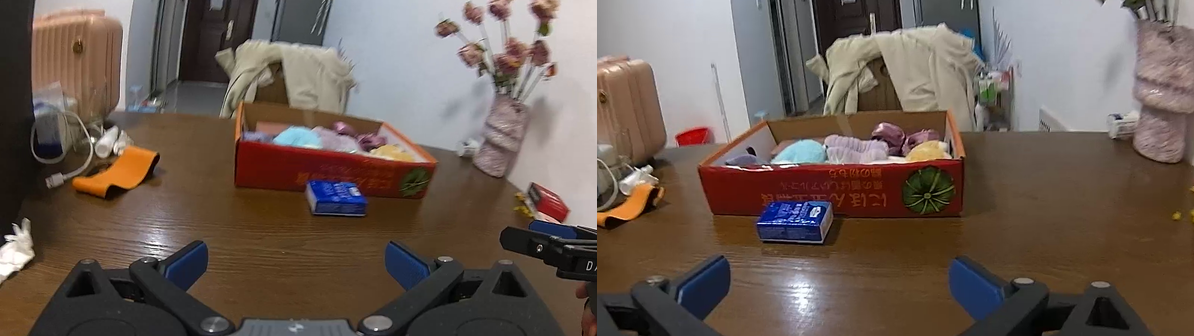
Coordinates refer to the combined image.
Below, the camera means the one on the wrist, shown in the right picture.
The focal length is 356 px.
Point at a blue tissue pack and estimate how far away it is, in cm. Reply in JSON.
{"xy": [796, 223], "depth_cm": 37.0}
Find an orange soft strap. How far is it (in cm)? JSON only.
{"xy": [626, 208], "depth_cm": 48.8}
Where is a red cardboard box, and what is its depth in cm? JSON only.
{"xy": [841, 189], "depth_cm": 39.8}
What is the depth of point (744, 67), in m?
2.861
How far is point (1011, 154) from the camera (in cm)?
53.7
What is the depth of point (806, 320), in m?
0.270
